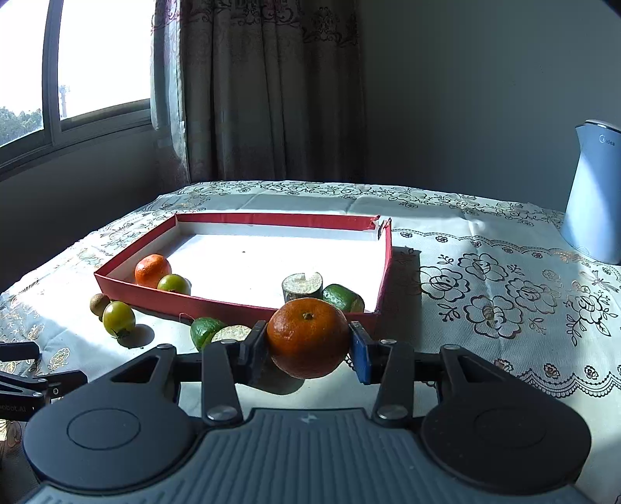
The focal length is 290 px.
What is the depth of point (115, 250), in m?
0.401
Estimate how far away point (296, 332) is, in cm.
11.5
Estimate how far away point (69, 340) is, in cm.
21.8
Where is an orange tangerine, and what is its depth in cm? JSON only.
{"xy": [308, 343], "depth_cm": 11.3}
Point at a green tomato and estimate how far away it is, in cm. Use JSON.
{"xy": [174, 283], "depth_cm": 25.7}
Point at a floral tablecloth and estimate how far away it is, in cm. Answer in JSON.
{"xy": [485, 310], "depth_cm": 24.0}
